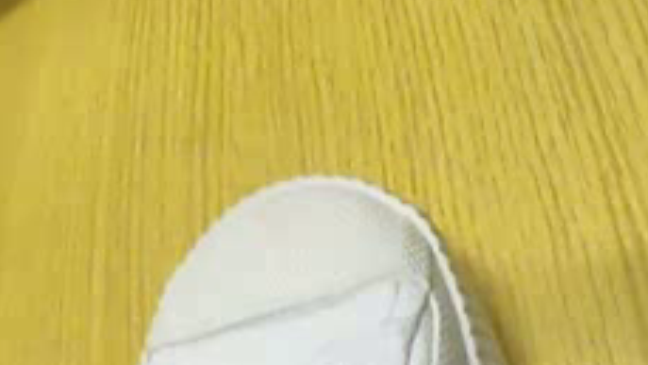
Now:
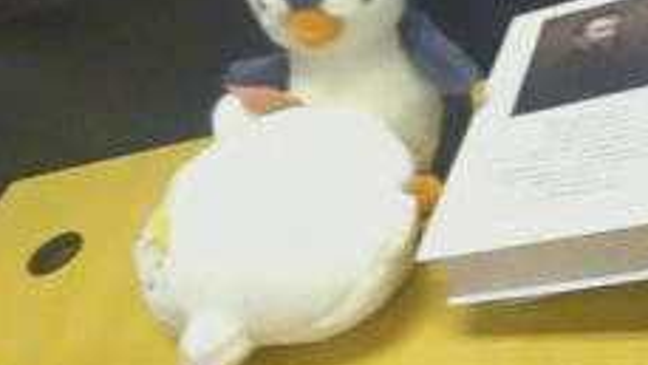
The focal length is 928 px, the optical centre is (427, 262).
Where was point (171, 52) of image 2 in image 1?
out of view
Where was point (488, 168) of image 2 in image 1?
out of view
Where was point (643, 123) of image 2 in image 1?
out of view
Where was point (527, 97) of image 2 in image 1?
out of view
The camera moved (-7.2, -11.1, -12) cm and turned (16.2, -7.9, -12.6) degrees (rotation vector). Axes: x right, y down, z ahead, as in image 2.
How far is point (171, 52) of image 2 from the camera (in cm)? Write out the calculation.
Match in image 1: out of view, so can't triangulate
Depth by eye: about 84.7 cm
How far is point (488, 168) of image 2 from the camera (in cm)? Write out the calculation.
Match in image 1: out of view, so can't triangulate
Depth by eye: about 51.5 cm
